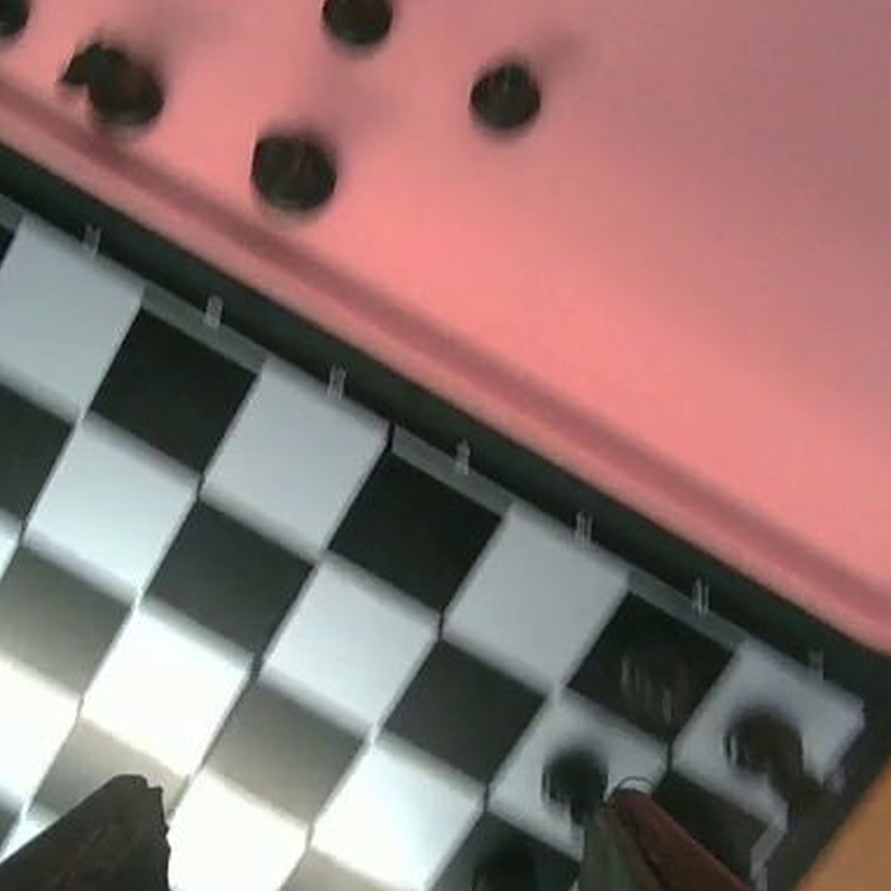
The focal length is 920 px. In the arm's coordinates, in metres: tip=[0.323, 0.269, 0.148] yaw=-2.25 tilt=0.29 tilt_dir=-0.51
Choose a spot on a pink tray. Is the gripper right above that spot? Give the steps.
Pink tray: pixel (786, 272)
Spot straight below the gripper: (415, 573)
Error right in the image ≈ 0.084 m
Error up in the image ≈ 0.069 m
Image right, in the arm's axes = (cos(yaw), sin(yaw)) = (cos(-2.25), sin(-2.25)) = (-0.628, -0.778)
Image up, in the arm's axes = (-sin(yaw), cos(yaw)) = (0.778, -0.628)
Move = error right · image right + error up · image up = 0.084 · (-0.628, -0.778) + 0.069 · (0.778, -0.628) = (0.001, -0.109) m
Goal = tip + move = (0.323, 0.269) + (0.001, -0.109) = (0.324, 0.160) m
Distance to move = √(0.001² + (-0.109)²) = 0.109 m
Lined up (within 0.02 m)? 0.109 ≥ 0.02, so no
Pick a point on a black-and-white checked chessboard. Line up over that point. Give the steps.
Black-and-white checked chessboard: pixel (43, 517)
Spot straight below the gripper: (415, 573)
Error right in the image ≈ -0.088 m
Error up in the image ≈ 0.011 m
Image right, in the arm's axes = (cos(yaw), sin(yaw)) = (cos(-2.25), sin(-2.25)) = (-0.628, -0.778)
Image up, in the arm's axes = (-sin(yaw), cos(yaw)) = (0.778, -0.628)
Move = error right · image right + error up · image up = -0.088 · (-0.628, -0.778) + 0.011 · (0.778, -0.628) = (0.064, 0.062) m
Goal = tip + move = (0.323, 0.269) + (0.064, 0.062) = (0.387, 0.331) m
Distance to move = √(0.064² + 0.062²) = 0.089 m
Lined up to begin with (within 0.02 m)? 0.089 ≥ 0.02, so no
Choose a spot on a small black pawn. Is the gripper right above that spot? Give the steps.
Small black pawn: pixel (293, 171)
Spot straight below the gripper: (415, 573)
Error right in the image ≈ -0.027 m
Error up in the image ≈ 0.090 m
Image right, in the arm's axes = (cos(yaw), sin(yaw)) = (cos(-2.25), sin(-2.25)) = (-0.628, -0.778)
Image up, in the arm's axes = (-sin(yaw), cos(yaw)) = (0.778, -0.628)
Move = error right · image right + error up · image up = -0.027 · (-0.628, -0.778) + 0.090 · (0.778, -0.628) = (0.087, -0.036) m
Goal = tip + move = (0.323, 0.269) + (0.087, -0.036) = (0.410, 0.233) m
Distance to move = √(0.087² + (-0.036)²) = 0.094 m
Lined up (within 0.02 m)? 0.094 ≥ 0.02, so no
